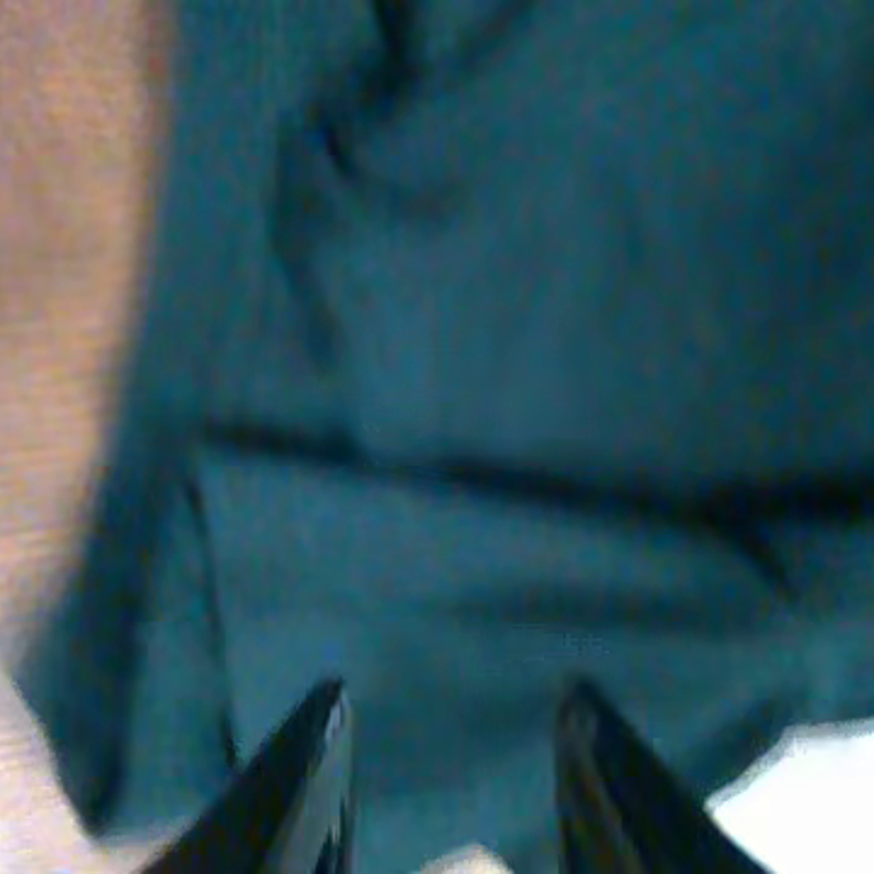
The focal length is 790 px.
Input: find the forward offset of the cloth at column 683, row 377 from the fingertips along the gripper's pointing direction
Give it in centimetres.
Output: 11.2cm
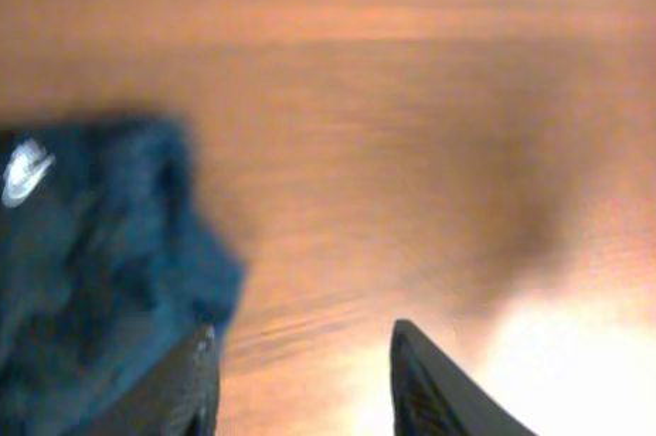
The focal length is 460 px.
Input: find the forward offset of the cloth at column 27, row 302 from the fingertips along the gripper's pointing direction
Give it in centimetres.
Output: 15.4cm
